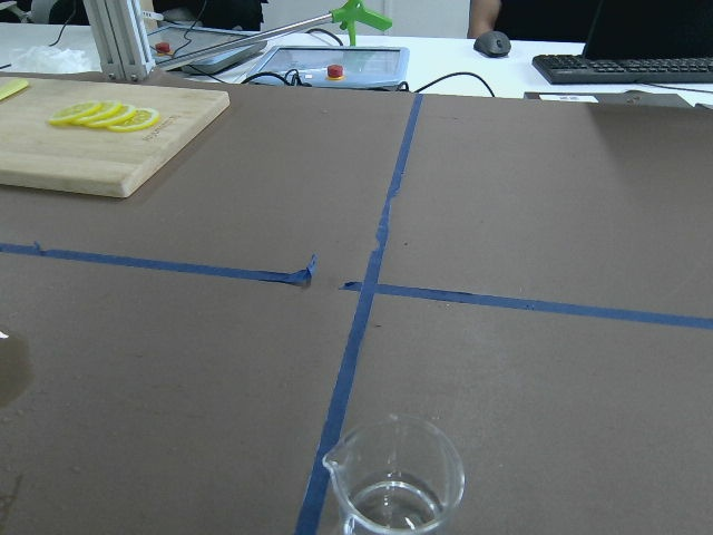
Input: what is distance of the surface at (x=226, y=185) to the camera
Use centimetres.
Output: 48.9 cm
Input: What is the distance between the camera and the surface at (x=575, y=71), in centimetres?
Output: 100.5 cm
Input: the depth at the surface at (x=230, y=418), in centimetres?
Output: 28.4 cm
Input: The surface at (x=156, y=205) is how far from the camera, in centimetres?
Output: 46.1 cm
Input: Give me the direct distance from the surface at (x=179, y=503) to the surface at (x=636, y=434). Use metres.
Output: 0.237 m
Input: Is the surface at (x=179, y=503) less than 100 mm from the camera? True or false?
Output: False
